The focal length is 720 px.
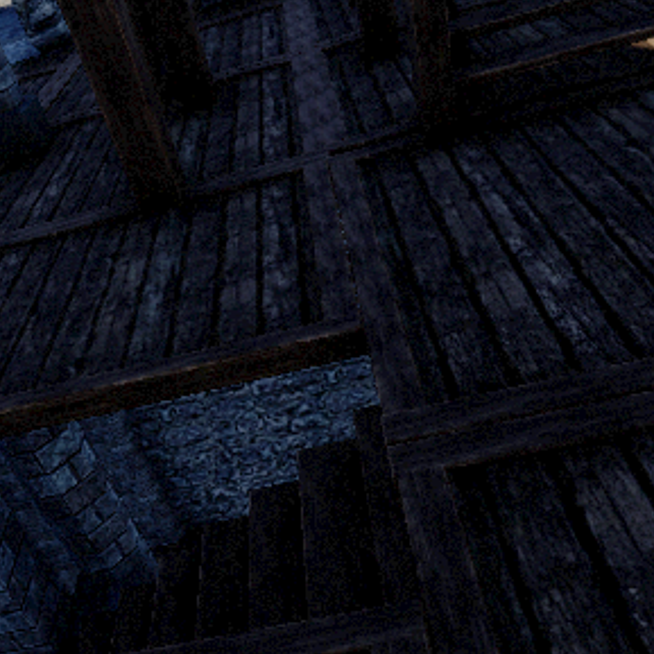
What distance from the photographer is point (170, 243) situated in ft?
15.1

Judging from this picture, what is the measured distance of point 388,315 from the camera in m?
3.27

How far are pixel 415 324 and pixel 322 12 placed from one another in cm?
700

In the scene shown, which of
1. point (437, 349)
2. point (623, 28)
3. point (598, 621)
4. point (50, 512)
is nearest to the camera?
point (598, 621)

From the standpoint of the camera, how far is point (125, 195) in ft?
18.1

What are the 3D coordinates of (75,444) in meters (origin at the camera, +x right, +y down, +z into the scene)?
(-1.57, 0.75, 4.43)

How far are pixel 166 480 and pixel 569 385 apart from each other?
1424 centimetres

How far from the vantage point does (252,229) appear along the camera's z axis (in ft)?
14.7

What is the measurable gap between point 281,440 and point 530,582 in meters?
13.6

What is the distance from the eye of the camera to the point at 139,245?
468 cm

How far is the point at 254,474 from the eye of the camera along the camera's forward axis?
15.8 metres

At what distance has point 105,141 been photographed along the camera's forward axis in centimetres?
689

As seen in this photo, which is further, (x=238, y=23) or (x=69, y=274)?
(x=238, y=23)

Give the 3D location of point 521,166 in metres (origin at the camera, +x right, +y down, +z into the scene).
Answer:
(1.08, -0.84, 4.36)

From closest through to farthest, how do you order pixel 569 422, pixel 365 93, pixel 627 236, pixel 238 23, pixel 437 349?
pixel 569 422 → pixel 437 349 → pixel 627 236 → pixel 365 93 → pixel 238 23

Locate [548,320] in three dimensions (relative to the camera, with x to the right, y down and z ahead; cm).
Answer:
(90, 0, 306)

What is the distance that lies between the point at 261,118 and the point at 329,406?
30.6ft

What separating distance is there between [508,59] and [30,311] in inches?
128

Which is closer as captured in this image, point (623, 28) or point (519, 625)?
point (519, 625)

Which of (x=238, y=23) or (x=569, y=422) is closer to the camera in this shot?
(x=569, y=422)

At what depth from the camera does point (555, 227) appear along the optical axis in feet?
12.1

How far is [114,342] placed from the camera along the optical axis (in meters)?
3.69

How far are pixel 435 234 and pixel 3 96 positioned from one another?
478 cm
